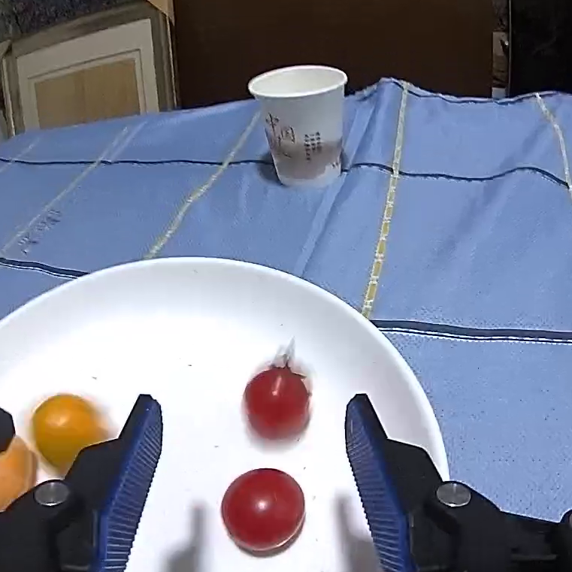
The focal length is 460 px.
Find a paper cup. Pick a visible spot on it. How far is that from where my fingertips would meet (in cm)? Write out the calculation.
Where the fingertips would meet: pixel (259, 416), depth ≈ 12.9 cm
Paper cup: pixel (302, 125), depth ≈ 31.6 cm
Forward = object depth - fingertip depth = 31.6 - 12.9 = 18.7 cm
Right of the fingertips ≈ 3.2 cm
Down from the fingertips ≈ -15.4 cm
Distance = √(forward² + right² + down²) = √(18.7² + 3.2² + (-15.4)²) = 24.4 cm
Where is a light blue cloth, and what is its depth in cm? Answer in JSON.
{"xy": [516, 258], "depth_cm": 26.1}
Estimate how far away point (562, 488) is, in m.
0.155
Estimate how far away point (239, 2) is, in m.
1.024
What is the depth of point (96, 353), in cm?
24.5
